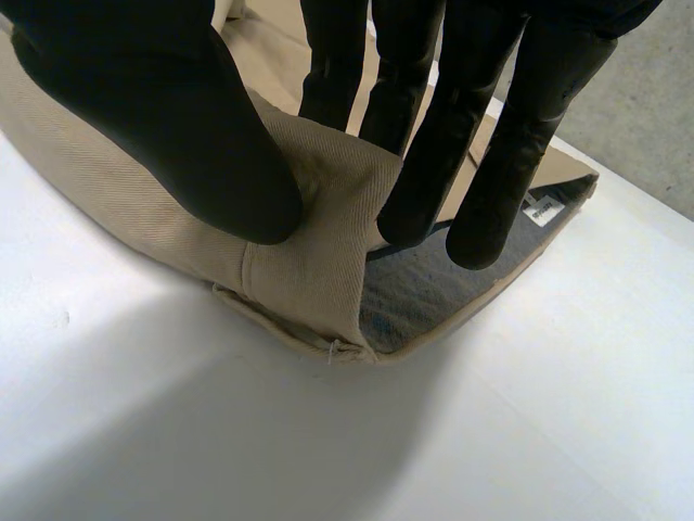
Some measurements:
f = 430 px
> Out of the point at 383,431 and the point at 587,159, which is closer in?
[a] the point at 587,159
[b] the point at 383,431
[b] the point at 383,431
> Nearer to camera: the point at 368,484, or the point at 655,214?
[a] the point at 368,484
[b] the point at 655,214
[a] the point at 368,484
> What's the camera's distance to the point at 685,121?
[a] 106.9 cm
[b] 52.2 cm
[b] 52.2 cm
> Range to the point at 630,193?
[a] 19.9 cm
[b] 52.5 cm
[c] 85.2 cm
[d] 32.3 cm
[b] 52.5 cm
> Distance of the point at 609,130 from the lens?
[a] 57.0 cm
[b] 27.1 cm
[a] 57.0 cm
